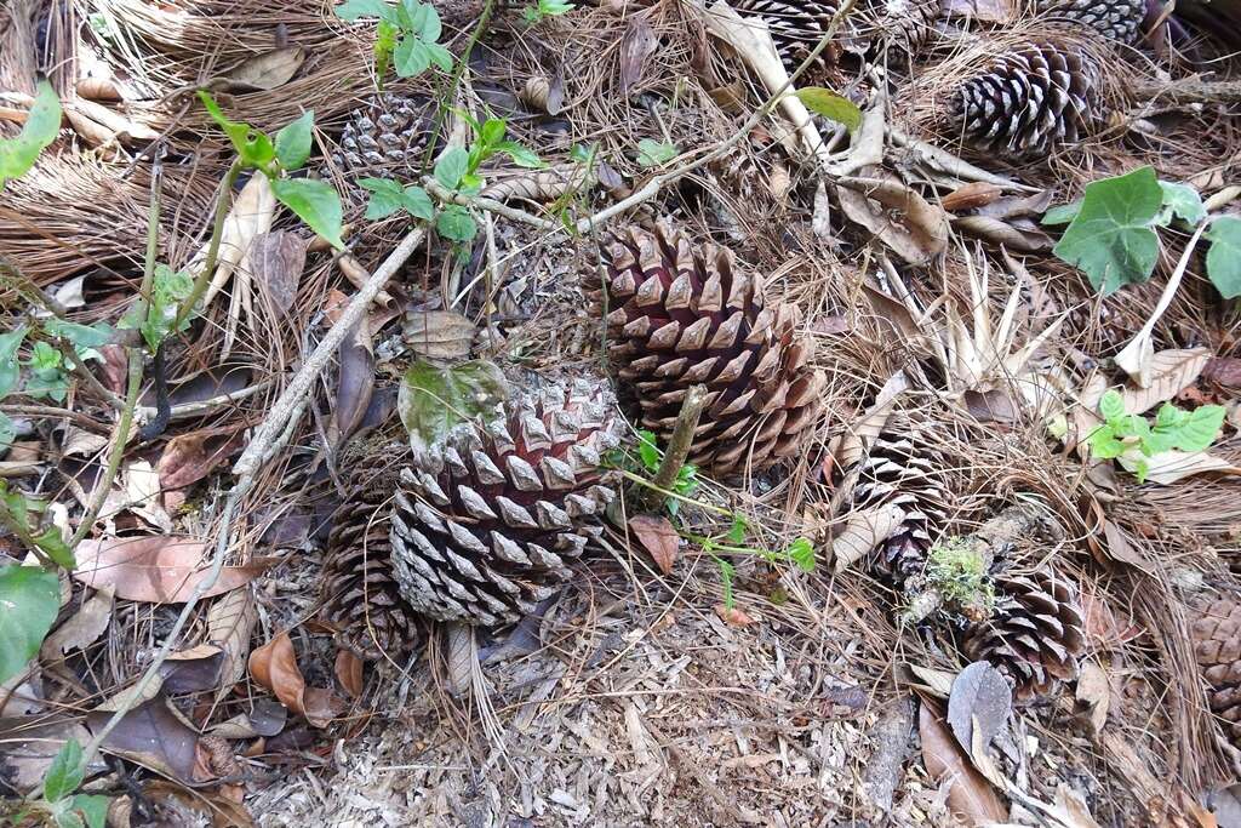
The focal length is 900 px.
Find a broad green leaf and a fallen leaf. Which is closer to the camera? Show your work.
Broad green leaf: at (1116, 230), depth ≈ 45.7 cm
Fallen leaf: at (155, 567), depth ≈ 34.0 cm
Depths: 34.0 < 45.7
Answer: fallen leaf
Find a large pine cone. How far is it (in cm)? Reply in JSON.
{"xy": [708, 349], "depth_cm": 35.6}
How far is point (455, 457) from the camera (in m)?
0.317
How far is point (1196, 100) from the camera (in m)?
0.533
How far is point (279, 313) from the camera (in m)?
0.380
